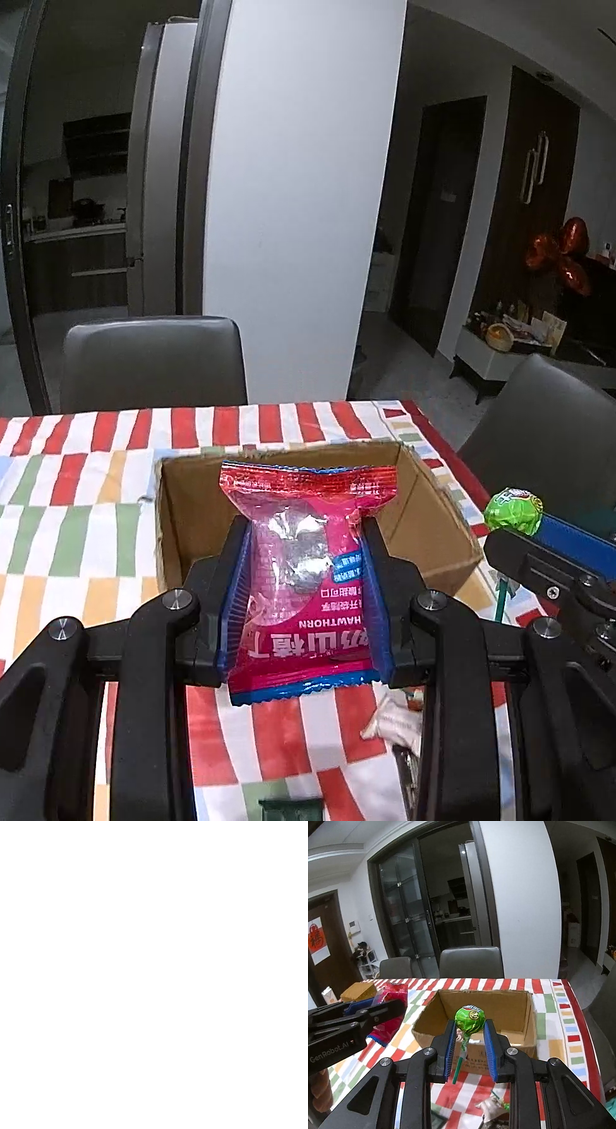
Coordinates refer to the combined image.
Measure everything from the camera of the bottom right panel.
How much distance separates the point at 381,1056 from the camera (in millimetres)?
372

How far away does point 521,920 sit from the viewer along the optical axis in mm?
1159

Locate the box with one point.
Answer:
(486,1011)

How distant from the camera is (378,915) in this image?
1.669 metres

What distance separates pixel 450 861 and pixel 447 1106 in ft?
13.078

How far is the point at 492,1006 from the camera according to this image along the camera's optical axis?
0.350m

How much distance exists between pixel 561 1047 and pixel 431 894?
13.182 ft

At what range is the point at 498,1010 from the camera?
1.147 feet

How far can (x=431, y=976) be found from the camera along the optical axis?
6.727 feet

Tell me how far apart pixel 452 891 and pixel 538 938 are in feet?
9.395

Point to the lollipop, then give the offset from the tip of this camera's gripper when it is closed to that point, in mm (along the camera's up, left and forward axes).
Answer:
[470, 1018], offset (11, 1, -15)

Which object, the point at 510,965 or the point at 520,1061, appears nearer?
the point at 520,1061

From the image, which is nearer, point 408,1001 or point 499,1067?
point 499,1067

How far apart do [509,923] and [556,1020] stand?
3.430 feet

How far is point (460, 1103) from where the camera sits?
0.744 feet

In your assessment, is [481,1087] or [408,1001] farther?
[408,1001]

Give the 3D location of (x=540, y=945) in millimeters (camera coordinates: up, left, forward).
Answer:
(283, -725, 1204)

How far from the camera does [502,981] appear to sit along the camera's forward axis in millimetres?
636

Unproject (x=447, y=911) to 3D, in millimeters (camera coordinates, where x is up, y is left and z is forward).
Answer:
(1698, 408, 3647)
